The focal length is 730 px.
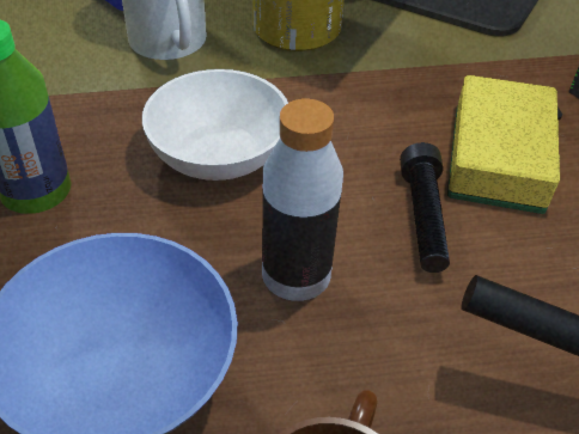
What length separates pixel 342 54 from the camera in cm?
68.8

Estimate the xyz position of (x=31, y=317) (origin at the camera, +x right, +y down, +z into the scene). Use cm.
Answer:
(-16.2, 6.3, 45.0)

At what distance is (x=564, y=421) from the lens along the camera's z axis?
1.446 feet

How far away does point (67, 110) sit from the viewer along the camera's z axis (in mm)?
620

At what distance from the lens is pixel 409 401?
1.462 feet

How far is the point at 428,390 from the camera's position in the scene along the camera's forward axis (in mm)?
451

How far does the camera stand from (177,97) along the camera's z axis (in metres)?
0.595

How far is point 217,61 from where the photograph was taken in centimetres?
67.5

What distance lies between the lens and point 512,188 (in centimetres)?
54.2

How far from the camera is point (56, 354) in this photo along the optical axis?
0.452 m
